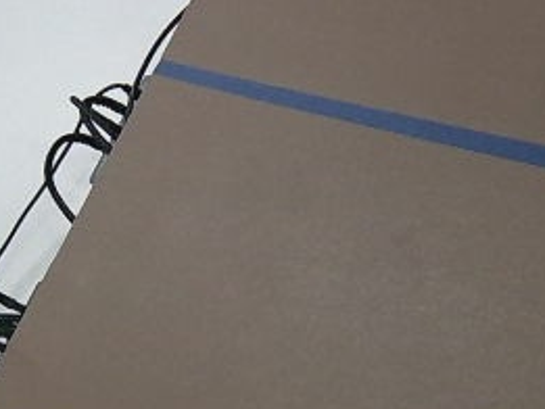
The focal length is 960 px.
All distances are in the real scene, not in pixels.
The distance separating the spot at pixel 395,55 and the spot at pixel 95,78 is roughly 0.362 m.
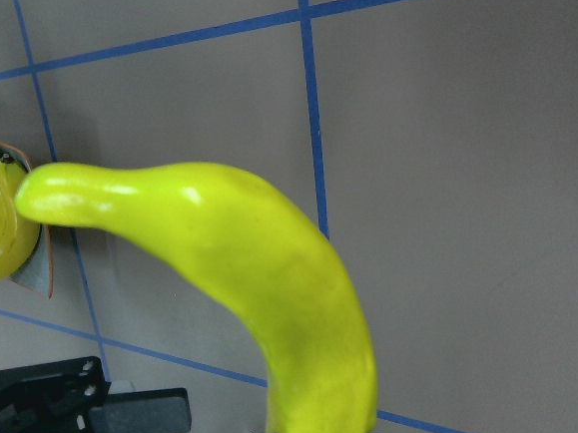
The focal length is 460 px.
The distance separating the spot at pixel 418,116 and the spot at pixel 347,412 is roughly 0.290 m.
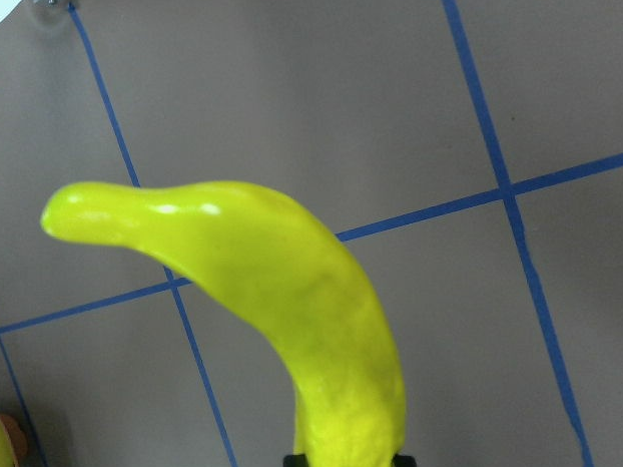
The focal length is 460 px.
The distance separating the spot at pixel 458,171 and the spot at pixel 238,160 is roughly 0.228 m.
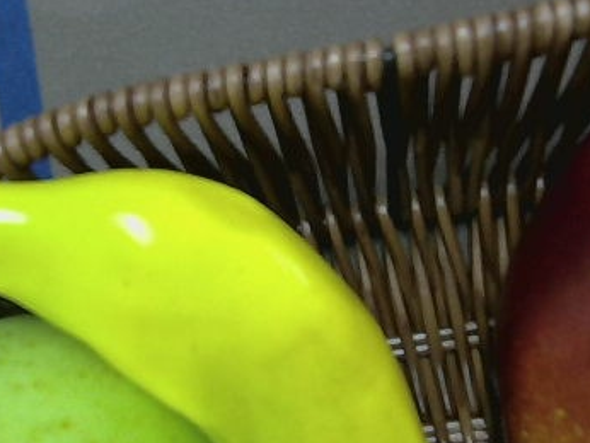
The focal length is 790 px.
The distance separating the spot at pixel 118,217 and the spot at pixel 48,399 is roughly 0.032 m.
